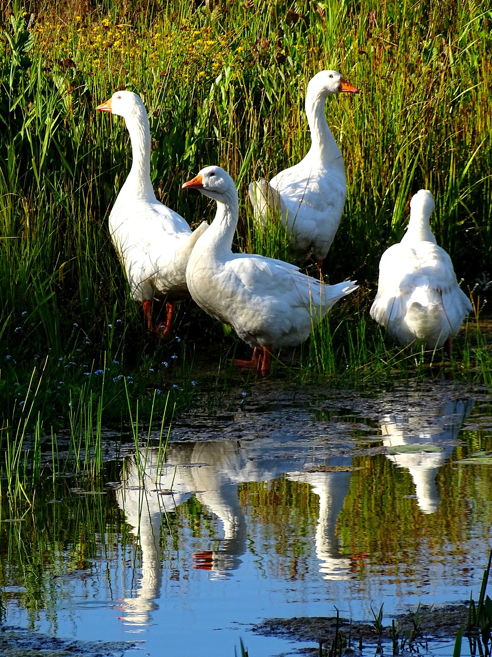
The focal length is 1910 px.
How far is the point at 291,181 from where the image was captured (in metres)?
15.0

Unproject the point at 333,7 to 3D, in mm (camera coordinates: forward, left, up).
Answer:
(17499, -801, 2939)

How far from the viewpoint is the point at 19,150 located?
48.5 ft

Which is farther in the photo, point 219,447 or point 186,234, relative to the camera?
point 186,234

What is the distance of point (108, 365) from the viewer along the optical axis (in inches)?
458

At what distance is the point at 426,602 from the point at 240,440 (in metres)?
3.88

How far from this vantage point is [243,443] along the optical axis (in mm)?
9211

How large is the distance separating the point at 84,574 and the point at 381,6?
12.4 meters

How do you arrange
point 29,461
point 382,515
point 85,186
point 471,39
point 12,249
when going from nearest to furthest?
point 382,515 < point 29,461 < point 12,249 < point 85,186 < point 471,39

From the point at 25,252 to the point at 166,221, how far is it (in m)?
1.25

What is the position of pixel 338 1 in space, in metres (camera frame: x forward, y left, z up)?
(18.70, -0.91, 3.20)

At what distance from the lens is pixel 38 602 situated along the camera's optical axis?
567cm

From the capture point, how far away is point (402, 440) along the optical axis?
9055mm

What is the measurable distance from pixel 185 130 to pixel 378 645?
11.6 meters

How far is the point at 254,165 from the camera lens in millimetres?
15015

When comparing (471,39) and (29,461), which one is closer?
(29,461)

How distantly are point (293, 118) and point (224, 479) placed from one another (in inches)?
342

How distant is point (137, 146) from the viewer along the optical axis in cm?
1465

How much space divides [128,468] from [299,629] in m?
3.33

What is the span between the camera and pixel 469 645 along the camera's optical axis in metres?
5.01

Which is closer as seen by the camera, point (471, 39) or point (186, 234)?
point (186, 234)

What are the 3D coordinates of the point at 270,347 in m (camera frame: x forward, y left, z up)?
(12.68, -0.17, -0.12)

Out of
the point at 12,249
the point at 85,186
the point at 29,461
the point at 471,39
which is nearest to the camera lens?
the point at 29,461
